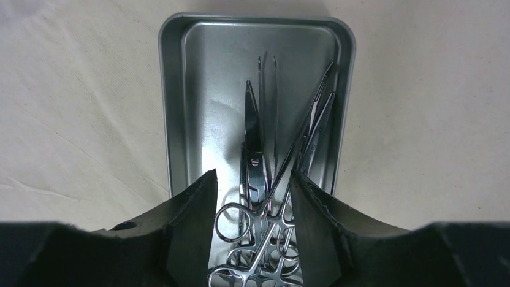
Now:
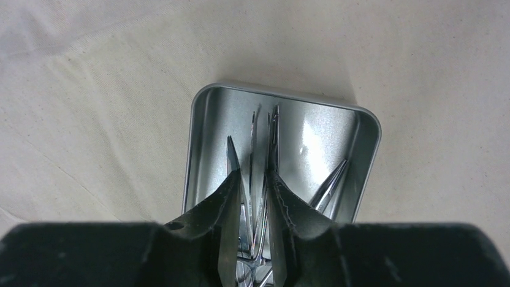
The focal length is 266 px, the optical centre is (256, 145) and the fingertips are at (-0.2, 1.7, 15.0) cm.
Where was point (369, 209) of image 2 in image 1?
[363, 142]
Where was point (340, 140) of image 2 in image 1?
[321, 67]
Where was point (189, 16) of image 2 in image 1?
out of view
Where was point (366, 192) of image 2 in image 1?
[357, 122]
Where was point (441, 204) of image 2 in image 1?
[442, 128]
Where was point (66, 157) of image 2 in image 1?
[61, 122]
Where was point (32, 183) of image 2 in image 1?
[37, 152]
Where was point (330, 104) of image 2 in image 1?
[301, 20]
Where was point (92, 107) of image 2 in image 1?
[76, 66]
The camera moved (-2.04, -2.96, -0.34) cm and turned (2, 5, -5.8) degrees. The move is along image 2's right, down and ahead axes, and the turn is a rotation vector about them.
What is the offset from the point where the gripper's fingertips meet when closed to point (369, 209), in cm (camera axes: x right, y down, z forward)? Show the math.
Same point in image 1: (363, 142)
Lens distortion: small
Without the rotation = (363, 142) rotated by (-2, -5, 5.8) degrees = (336, 161)
Shift in y = 161 - 209 = -48 px
Pixels from centre = 161 - 145 = 16 px
Depth = (focal length * move down - pixels from centre * move ahead) / shift = (266 * (-2.96) - 16 * (-0.34)) / (-48) = (-787.36 - (-5.44)) / (-48) = -781.92 / (-48) = 16.3 cm
Right of the camera = (x - centre x) * depth / focal length = (369 - 256) * 16.3 / 266 = 6.9 cm
Down from the camera = (y - centre y) * depth / focal length = (209 - 145) * 16.3 / 266 = 3.9 cm
Offset = (right, down, depth) - fingertips = (6.9, 3.9, 16.3) - (-0.2, 1.7, 15.0) = (7.1, 2.2, 1.3) cm
If I closed now, would that point be between the fingertips? no
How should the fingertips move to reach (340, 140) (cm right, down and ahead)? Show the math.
Same point in image 1: (321, 67)
Lens distortion: small
Without the rotation = (321, 67) rotated by (-2, -5, 5.8) degrees = (303, 84)
Shift in y = 84 - 140 = -56 px
Pixels from centre = 84 - 145 = -61 px
Depth = (focal length * move down - pixels from centre * move ahead) / shift = (266 * (-2.96) - (-61) * (-0.34)) / (-56) = (-787.36 - 20.74) / (-56) = -808.1 / (-56) = 14.4 cm
Right of the camera = (x - centre x) * depth / focal length = (340 - 256) * 14.4 / 266 = 4.5 cm
Down from the camera = (y - centre y) * depth / focal length = (140 - 145) * 14.4 / 266 = -0.3 cm
Offset = (right, down, depth) - fingertips = (4.5, -0.3, 14.4) - (-0.2, 1.7, 15.0) = (4.7, -2.0, -0.6) cm
If I closed now, would that point be between the fingertips? maybe
